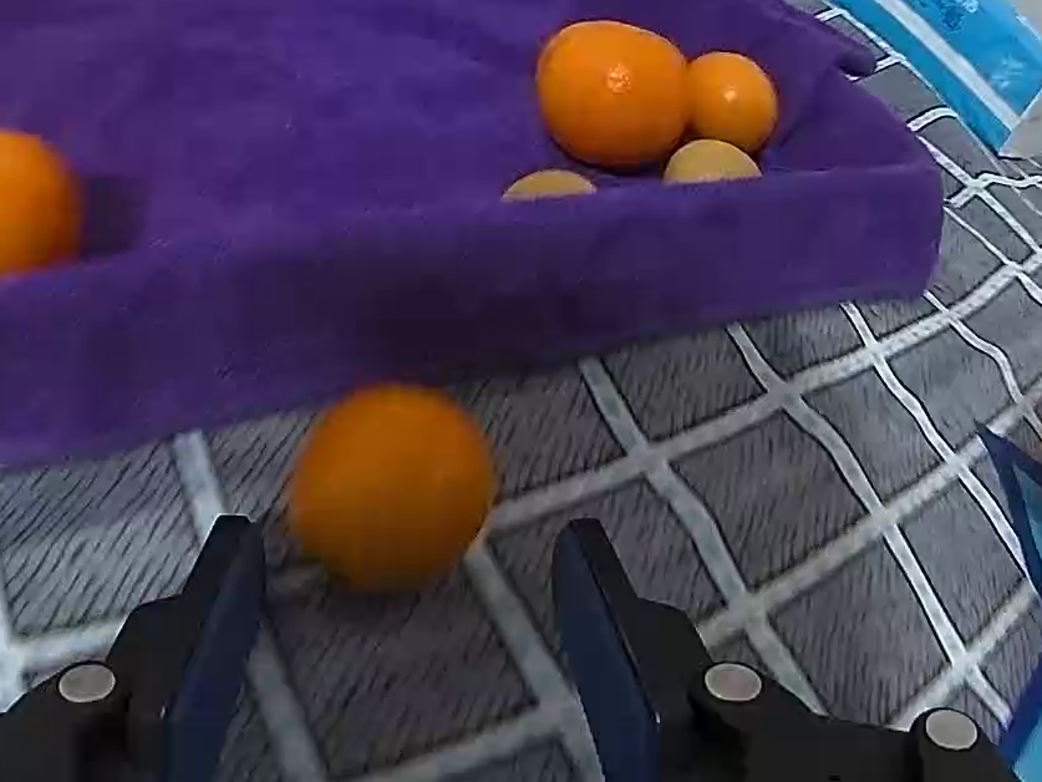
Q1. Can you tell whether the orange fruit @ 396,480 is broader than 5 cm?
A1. no

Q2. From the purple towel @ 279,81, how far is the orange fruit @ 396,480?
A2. 14.3 cm

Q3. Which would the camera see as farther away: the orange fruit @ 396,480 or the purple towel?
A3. the purple towel

